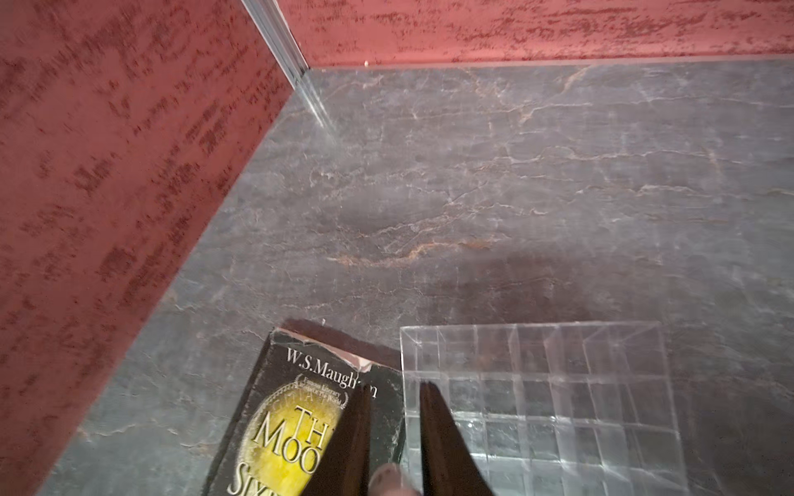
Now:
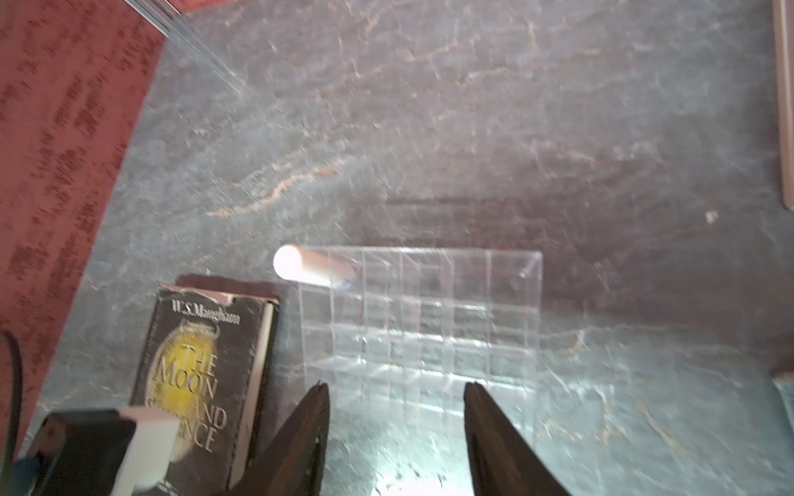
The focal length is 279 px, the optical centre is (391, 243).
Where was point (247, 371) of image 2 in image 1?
[388, 463]
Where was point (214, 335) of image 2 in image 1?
[340, 404]
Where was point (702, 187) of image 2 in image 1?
out of view
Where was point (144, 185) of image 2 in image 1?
[255, 213]
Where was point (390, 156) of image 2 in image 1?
[555, 247]
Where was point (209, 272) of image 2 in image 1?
[324, 322]
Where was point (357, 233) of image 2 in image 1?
[516, 320]
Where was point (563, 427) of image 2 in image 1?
out of view
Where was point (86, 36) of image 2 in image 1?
[233, 70]
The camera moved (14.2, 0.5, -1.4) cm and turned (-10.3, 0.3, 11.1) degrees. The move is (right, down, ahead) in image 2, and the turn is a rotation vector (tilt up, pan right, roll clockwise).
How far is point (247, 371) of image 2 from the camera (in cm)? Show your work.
Same point in image 1: (388, 463)
Lens distortion: small, but non-square pixels can throw off triangulation
Depth by eye ≈ 23.6 cm
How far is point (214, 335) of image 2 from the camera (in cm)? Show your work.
Same point in image 1: (340, 404)
Lens distortion: small, but non-square pixels can throw off triangulation
Depth by eye ≈ 25.8 cm
